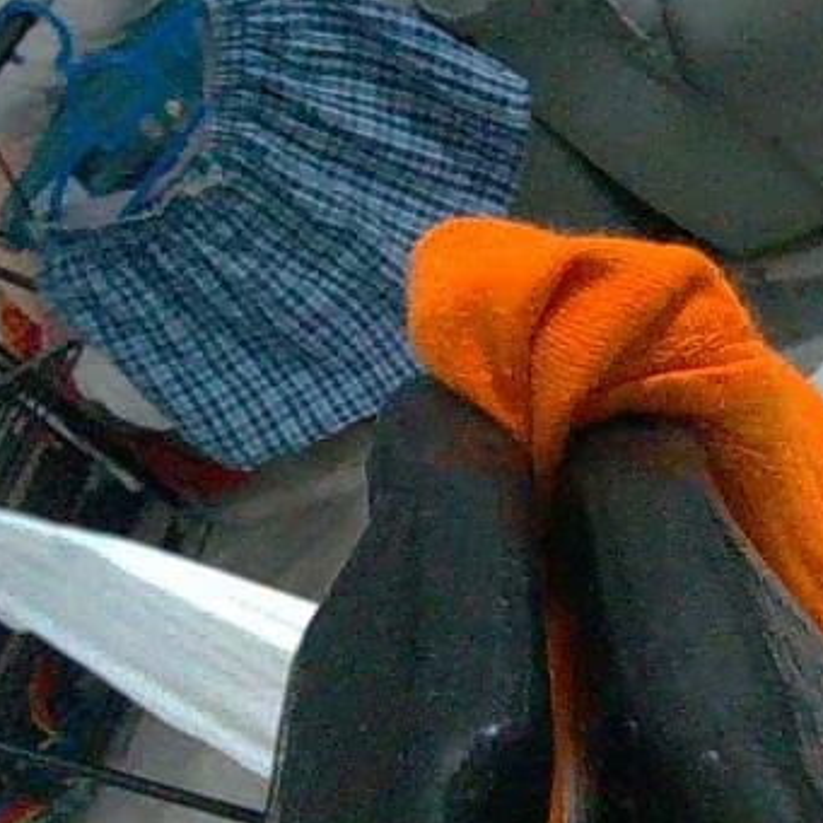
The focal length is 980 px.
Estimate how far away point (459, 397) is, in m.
0.084
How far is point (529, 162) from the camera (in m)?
1.106
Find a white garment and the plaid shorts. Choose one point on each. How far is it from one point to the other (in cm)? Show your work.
White garment: pixel (194, 640), depth ≈ 69.4 cm
Plaid shorts: pixel (247, 298), depth ≈ 91.7 cm
Gap in the image plane ≈ 25.8 cm
Depth gap = 91.7 - 69.4 = 22.3 cm
Total distance = √(gap in the image plane² + depth gap²) = √(25.8² + 22.3²) = 34.1 cm
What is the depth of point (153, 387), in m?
0.917
